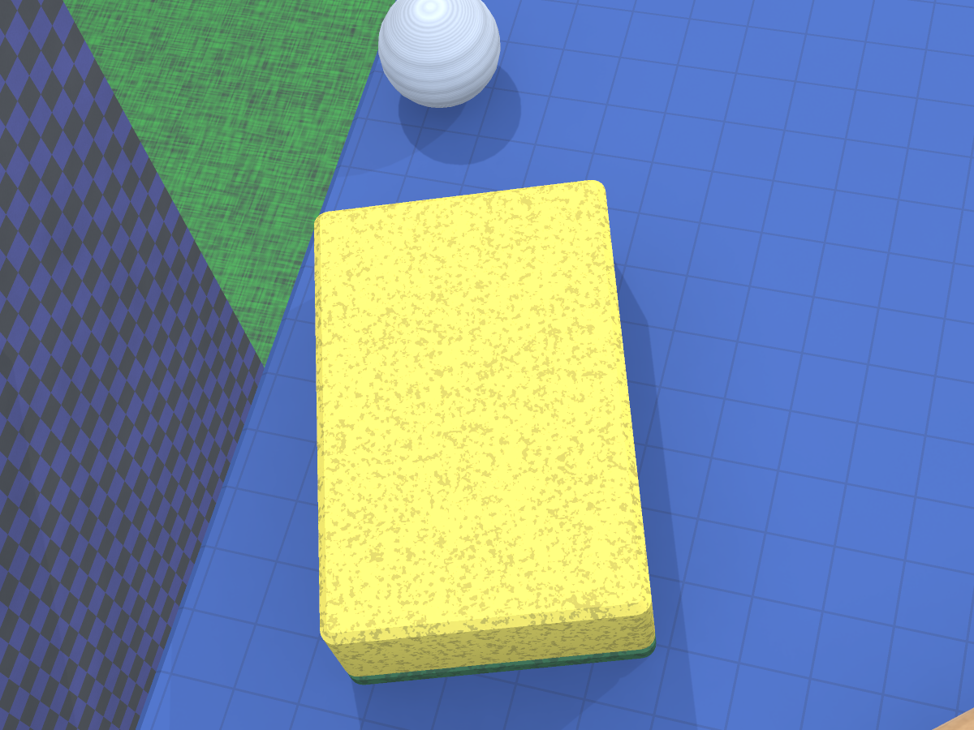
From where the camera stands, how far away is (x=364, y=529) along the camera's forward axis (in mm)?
362

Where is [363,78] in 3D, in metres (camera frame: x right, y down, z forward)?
(-0.094, -0.217, 1.232)

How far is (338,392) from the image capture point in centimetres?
37.8

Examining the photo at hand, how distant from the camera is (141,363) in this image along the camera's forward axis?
872mm

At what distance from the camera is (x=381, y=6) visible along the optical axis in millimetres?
1261

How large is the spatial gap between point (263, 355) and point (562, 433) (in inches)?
30.99

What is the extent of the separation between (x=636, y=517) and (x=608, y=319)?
49 millimetres

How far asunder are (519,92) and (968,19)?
0.408 ft

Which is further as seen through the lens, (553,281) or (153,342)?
(153,342)

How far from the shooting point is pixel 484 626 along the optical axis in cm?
35.0

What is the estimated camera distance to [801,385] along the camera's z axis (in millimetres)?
403

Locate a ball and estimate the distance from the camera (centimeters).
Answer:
(439,49), 42.7 centimeters

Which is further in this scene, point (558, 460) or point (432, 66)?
point (432, 66)

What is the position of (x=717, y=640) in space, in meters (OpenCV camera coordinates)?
(0.053, 0.064, 0.376)

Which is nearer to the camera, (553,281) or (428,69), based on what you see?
(553,281)

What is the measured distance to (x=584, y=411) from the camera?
36.8 cm

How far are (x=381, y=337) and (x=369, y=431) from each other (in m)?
0.024

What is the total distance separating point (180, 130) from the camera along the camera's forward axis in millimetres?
1231
